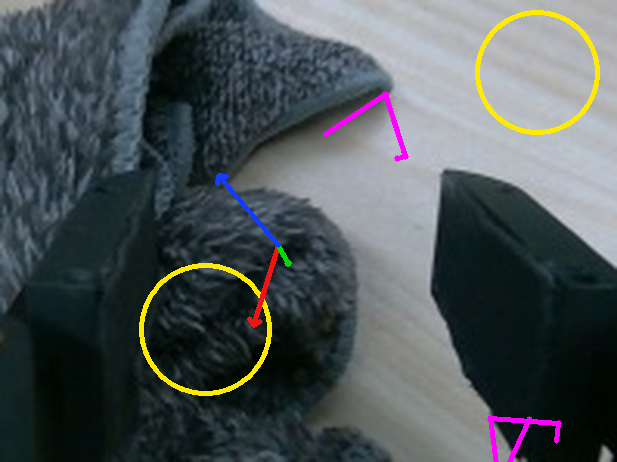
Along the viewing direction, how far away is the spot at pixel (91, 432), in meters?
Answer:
roughly 0.070 m
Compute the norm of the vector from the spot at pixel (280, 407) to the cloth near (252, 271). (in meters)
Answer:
roughly 0.029 m
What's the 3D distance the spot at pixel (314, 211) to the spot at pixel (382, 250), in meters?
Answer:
roughly 0.036 m
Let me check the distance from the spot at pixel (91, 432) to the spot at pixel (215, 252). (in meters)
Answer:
roughly 0.042 m
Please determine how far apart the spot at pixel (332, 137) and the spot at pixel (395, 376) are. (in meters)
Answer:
roughly 0.059 m
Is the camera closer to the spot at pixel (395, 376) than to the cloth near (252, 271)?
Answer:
no
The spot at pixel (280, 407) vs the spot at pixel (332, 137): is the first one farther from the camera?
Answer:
no
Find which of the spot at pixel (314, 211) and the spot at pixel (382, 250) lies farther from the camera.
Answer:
the spot at pixel (382, 250)
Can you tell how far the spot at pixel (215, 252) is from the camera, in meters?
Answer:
roughly 0.107 m
